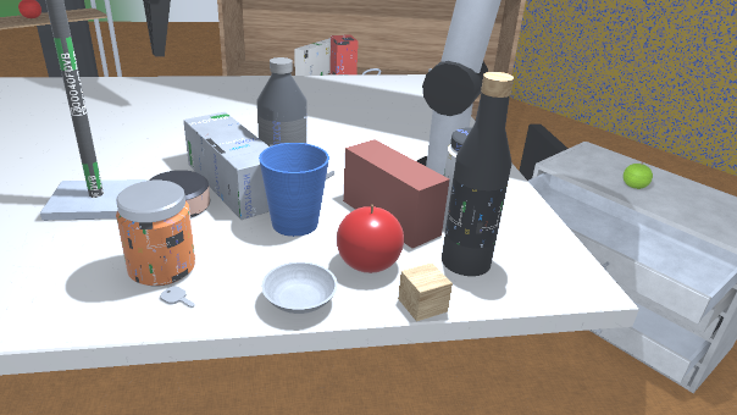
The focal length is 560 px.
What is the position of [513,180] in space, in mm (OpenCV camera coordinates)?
(225, -43, 887)

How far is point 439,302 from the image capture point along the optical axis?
1.955 feet

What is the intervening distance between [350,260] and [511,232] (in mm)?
244

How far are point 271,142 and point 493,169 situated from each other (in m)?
0.323

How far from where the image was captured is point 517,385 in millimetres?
1522

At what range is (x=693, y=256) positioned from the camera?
4.763ft

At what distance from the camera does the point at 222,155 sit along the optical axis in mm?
736

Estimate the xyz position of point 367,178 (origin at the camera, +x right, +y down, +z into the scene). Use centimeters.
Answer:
(-0.1, -3.8, 73.9)

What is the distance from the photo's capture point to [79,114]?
0.684 m

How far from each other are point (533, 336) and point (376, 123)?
955 mm

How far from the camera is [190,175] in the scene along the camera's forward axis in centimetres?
77.0

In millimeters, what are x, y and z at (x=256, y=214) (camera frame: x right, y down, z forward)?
(-150, 9, 753)

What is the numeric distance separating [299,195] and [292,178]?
0.027 meters

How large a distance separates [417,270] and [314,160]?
0.711 ft

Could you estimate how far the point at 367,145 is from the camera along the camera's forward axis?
2.520 ft

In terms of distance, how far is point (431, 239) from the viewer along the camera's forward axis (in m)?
0.728

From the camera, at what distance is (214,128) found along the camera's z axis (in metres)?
0.809
